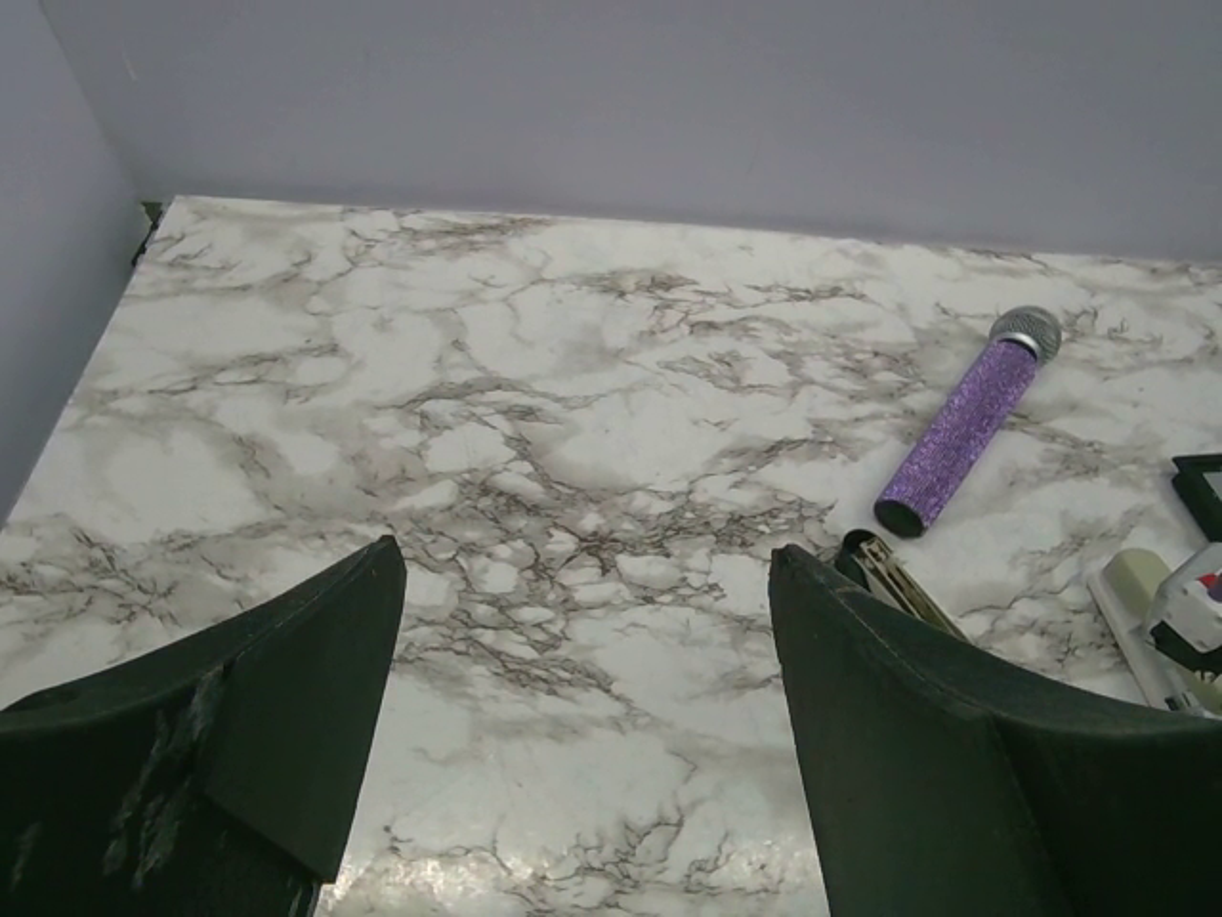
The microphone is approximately 3.8 centimeters in width.
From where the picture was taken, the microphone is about 55.3 centimeters away.
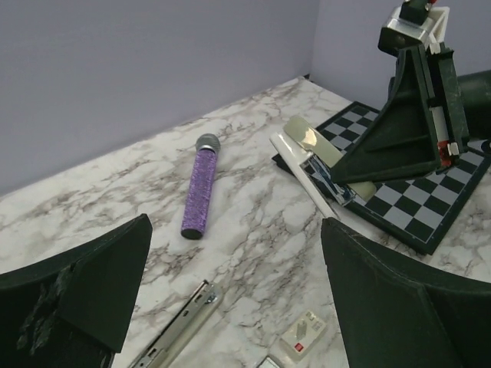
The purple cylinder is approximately 3.8 centimeters in width.
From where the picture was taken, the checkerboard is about 49.6 centimeters away.
